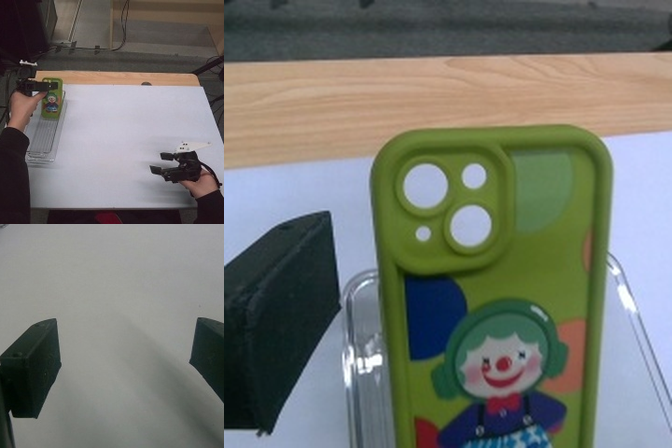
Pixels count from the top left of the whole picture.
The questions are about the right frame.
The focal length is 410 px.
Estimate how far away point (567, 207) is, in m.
0.132
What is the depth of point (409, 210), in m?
0.117
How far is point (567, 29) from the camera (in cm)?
144.2
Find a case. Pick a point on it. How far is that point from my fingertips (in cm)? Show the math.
Where the fingertips would meet: at (509, 233), depth ≈ 11.2 cm
Case: at (498, 283), depth ≈ 13.2 cm
Forward = object depth - fingertip depth = 13.2 - 11.2 = 2.0 cm
Right of the fingertips ≈ -0.2 cm
Down from the fingertips ≈ 1.7 cm
Total distance = √(forward² + right² + down²) = √(2.0² + (-0.2)² + 1.7²) = 2.6 cm
